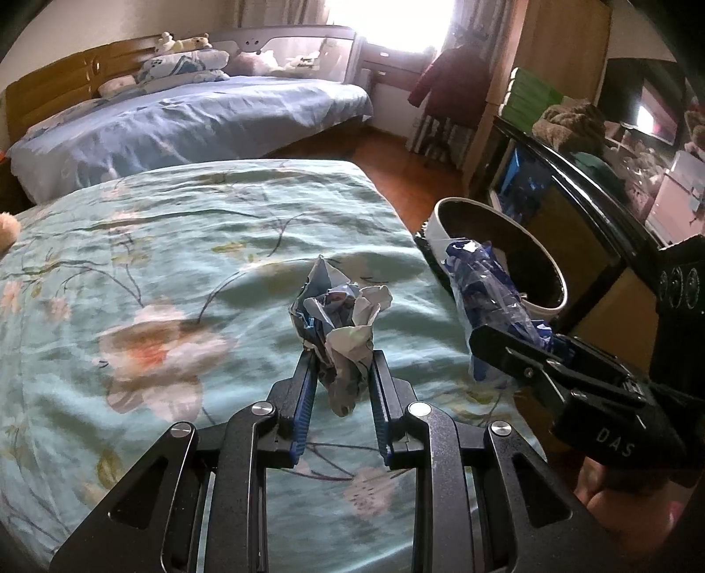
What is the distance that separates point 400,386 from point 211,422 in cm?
11.2

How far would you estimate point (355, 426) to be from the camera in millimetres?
147

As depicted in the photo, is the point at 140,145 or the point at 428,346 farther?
the point at 140,145

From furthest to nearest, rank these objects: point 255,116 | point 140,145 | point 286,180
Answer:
point 255,116, point 140,145, point 286,180

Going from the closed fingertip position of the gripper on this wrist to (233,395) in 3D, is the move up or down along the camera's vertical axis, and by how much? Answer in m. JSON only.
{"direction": "down", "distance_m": 0.028}

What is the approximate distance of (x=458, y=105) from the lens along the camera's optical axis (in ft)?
4.973

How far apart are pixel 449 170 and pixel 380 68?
45.53 inches

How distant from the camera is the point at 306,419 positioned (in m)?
0.083

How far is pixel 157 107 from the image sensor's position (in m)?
0.420

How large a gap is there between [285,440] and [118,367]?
152 millimetres

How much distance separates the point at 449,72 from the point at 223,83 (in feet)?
4.928

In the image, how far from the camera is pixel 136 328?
159 millimetres

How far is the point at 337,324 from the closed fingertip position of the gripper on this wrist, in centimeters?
3.0

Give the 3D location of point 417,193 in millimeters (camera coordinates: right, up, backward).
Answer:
(468, 582, -1525)

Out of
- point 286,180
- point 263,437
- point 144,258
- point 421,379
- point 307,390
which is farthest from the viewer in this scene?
point 286,180

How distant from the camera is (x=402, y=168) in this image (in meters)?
1.781

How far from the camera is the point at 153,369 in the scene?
14.3cm

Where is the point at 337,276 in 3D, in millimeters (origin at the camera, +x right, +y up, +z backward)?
(-1, 7, -130)

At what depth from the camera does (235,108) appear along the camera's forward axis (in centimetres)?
58.2

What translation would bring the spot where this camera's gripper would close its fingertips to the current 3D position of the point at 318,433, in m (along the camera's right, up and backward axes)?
(-0.012, -0.048, -0.011)

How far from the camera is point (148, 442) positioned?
110mm

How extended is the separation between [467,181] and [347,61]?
3.883ft

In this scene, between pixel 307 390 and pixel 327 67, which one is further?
pixel 327 67

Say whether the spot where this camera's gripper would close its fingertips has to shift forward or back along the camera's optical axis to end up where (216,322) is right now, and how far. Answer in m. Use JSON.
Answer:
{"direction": "forward", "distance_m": 0.048}

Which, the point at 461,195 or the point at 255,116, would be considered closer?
the point at 255,116

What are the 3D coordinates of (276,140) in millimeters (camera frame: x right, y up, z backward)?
(-209, 500, -797)

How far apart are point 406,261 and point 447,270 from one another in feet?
0.309
